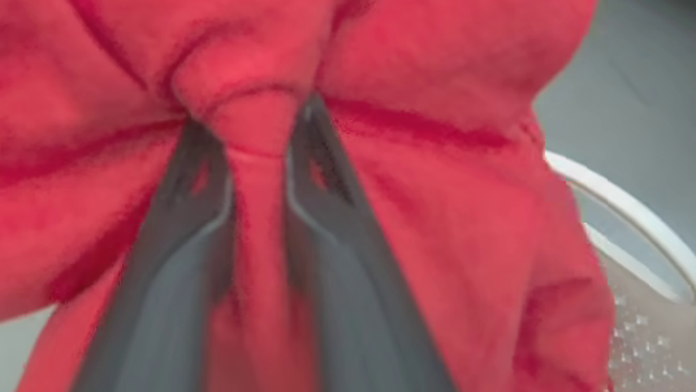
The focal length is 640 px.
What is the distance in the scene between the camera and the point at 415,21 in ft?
0.325

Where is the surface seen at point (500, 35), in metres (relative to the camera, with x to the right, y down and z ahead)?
(0.024, -0.025, 0.099)

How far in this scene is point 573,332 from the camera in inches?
4.98

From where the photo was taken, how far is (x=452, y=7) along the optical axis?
0.098m

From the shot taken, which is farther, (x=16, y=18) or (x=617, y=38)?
(x=617, y=38)

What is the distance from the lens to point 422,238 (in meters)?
0.104

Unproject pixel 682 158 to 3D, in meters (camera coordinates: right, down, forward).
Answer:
(0.237, -0.029, 0.480)

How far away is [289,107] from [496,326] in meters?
0.045

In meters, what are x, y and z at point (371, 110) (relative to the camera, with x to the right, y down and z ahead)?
(0.004, -0.014, 0.105)

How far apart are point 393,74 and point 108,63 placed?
0.044 m

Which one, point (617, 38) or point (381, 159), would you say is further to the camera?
point (617, 38)

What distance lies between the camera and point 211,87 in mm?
87

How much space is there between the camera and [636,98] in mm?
496

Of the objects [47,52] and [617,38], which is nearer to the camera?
[47,52]

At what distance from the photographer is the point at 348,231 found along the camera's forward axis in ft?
0.253

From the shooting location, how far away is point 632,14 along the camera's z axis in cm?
51.7

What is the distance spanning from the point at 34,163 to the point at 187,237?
0.039 m

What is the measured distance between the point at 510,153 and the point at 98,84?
2.70 inches

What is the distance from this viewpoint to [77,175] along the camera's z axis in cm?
10.0

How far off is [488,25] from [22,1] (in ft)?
0.233
